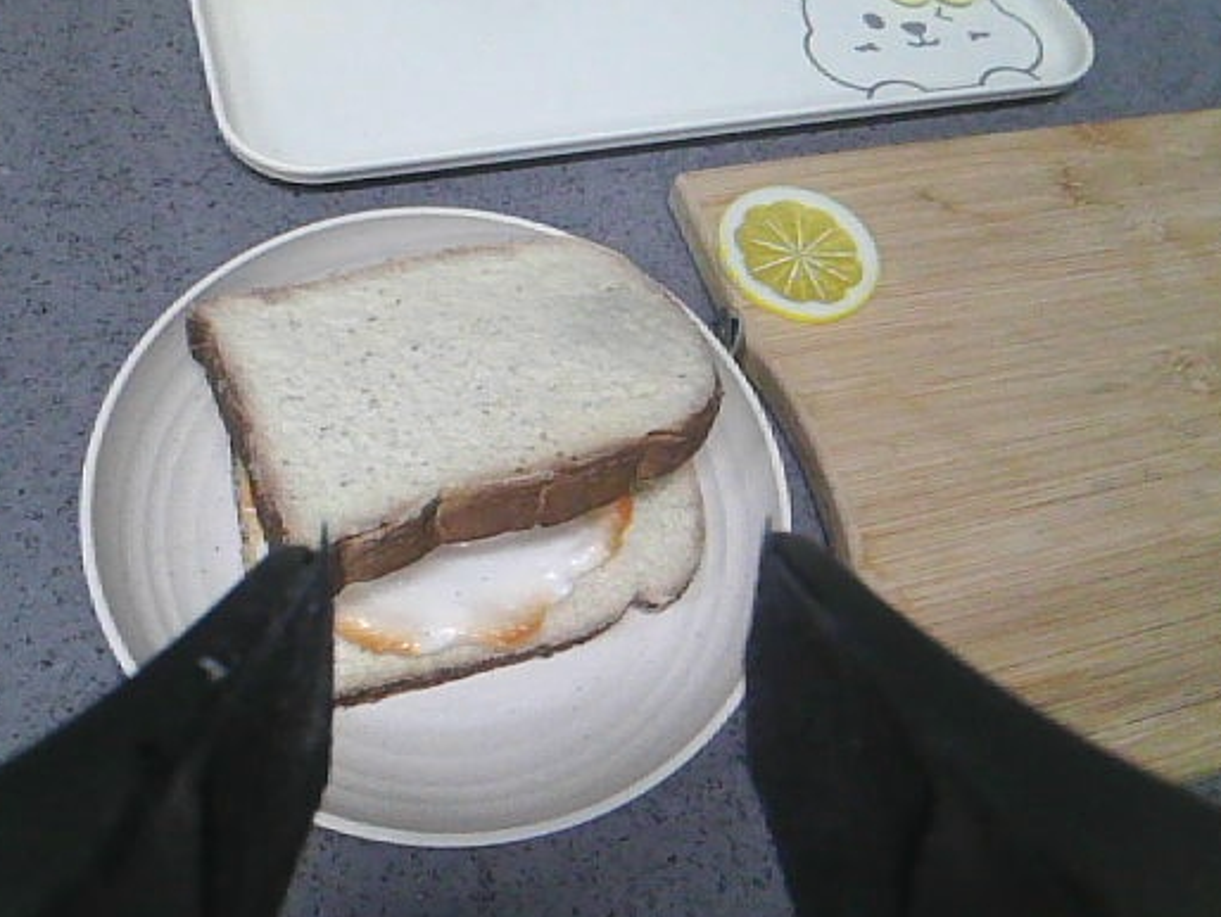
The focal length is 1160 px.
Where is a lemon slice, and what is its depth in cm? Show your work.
Position in the image: (796, 250)
Opposite edges: (721, 224), (875, 282)
Span in pixels = sqrt((875 - 721)**2 + (282 - 224)**2) = 165 px
Actual span ~ 5.7 cm
Distance = focal length * actual span / span in pixels = 1160 * 5.7 / 165 = 40.1 cm
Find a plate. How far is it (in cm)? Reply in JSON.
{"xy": [530, 749], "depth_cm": 31.3}
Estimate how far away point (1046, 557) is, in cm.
35.9
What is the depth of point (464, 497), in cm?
29.7
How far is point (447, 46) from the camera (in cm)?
46.9
